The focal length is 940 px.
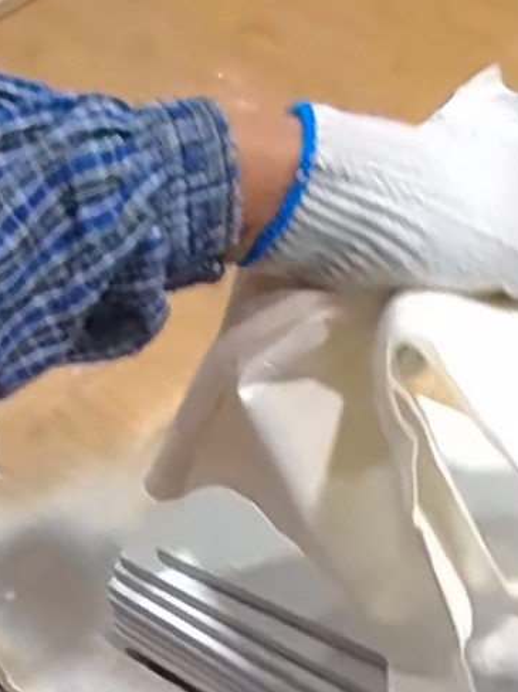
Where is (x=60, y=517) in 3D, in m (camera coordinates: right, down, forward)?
(-0.125, 0.109, 0.603)

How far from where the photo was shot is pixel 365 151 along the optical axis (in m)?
0.291

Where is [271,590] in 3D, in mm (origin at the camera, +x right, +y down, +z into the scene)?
(7, 116, 445)

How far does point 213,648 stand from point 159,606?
0.036m

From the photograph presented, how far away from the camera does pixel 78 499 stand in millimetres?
611

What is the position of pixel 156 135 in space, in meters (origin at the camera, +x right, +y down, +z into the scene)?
(-0.029, -0.060, 0.277)

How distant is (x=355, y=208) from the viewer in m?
0.288

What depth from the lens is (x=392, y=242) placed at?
289 millimetres

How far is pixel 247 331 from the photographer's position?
0.330 m

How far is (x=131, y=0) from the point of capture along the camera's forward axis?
94.8 centimetres

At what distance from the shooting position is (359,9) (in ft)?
3.142

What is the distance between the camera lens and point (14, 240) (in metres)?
0.260

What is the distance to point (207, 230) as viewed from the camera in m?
0.290
